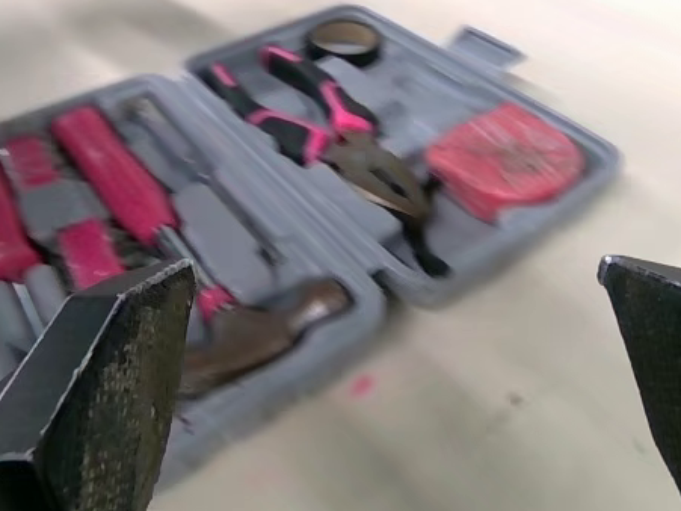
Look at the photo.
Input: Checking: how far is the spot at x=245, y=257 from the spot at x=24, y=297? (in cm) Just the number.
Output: 7.8
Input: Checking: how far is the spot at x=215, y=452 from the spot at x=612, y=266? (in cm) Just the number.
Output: 12.6
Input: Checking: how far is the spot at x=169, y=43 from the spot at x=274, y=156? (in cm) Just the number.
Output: 15.6
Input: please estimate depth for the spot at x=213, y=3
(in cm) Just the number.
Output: 38.3
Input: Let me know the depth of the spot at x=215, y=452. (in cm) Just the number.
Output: 17.5
